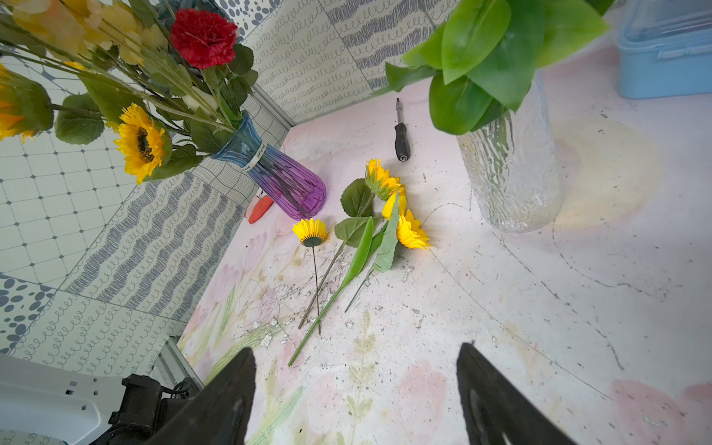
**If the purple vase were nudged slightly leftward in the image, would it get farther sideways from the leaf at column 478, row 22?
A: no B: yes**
B

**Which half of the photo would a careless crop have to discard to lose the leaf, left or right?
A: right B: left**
A

